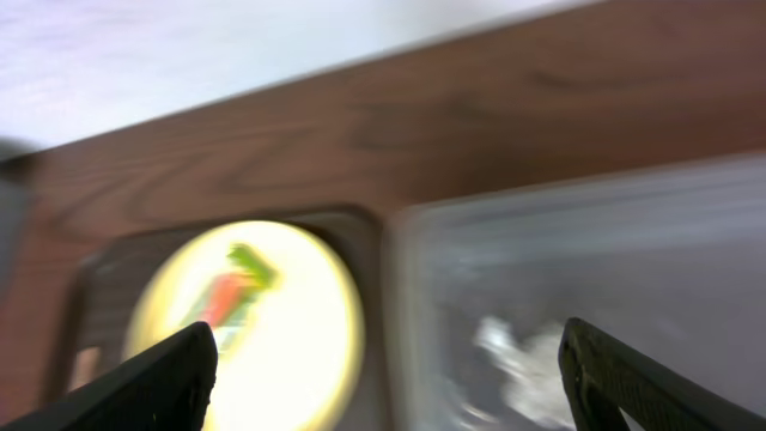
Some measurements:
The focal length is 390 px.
To bring the tool in line with the yellow plate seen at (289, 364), nudge it left.
Looking down the gripper's axis, the fingertips are behind the dark brown serving tray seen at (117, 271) by 9 inches.
The sideways correction needed to align the end effector with the dark brown serving tray is 10 inches to the left.
